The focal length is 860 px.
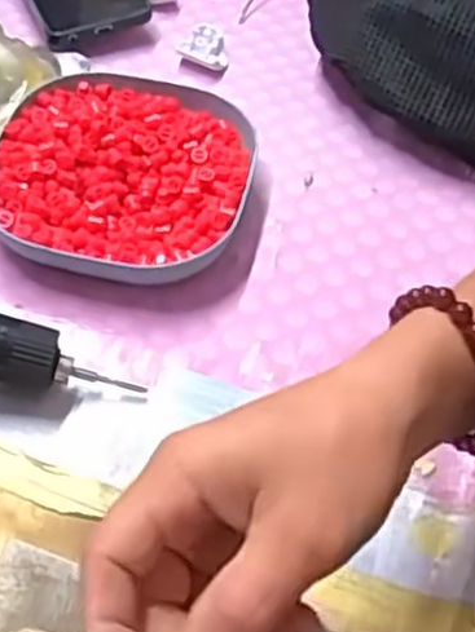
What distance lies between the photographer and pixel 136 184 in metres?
0.48

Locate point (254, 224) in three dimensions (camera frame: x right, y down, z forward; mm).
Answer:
(9, -51, 484)

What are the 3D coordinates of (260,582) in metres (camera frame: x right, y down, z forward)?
(0.005, 0.072, 0.254)

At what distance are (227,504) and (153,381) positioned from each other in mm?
160

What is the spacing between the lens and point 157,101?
19.52 inches

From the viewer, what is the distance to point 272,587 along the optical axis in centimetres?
25.5

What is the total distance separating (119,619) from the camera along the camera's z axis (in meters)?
0.26

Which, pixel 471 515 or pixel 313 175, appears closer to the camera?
pixel 471 515

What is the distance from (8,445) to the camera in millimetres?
394

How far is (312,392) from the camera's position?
280 millimetres

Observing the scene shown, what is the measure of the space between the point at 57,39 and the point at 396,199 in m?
0.24

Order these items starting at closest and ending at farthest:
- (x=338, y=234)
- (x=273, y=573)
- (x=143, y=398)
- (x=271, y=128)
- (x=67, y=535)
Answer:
(x=273, y=573), (x=67, y=535), (x=143, y=398), (x=338, y=234), (x=271, y=128)

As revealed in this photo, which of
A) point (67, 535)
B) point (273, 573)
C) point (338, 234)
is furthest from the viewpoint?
point (338, 234)

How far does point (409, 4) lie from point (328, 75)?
70 millimetres

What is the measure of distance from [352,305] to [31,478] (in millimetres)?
181

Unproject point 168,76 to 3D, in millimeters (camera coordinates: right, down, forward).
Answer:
(-46, -163, 574)

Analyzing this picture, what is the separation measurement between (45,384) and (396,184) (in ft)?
0.78

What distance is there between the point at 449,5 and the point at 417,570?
0.31m

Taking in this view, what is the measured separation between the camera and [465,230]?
495 millimetres

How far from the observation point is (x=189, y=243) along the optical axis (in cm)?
43.9

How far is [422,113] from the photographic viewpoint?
19.76 inches

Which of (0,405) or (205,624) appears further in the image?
(0,405)

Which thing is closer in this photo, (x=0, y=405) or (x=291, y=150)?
(x=0, y=405)
